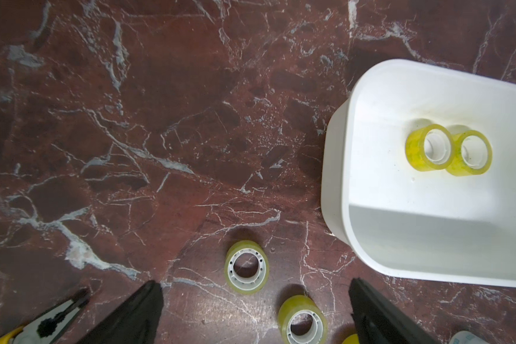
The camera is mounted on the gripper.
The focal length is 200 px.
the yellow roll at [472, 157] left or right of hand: right
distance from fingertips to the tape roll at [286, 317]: 12.3 cm
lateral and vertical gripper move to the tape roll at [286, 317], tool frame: right: 2.9 cm, down: 10.9 cm
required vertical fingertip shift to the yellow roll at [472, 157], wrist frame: up: 0.3 cm
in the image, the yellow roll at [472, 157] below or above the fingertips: above
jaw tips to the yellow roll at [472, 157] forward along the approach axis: 14.8 cm
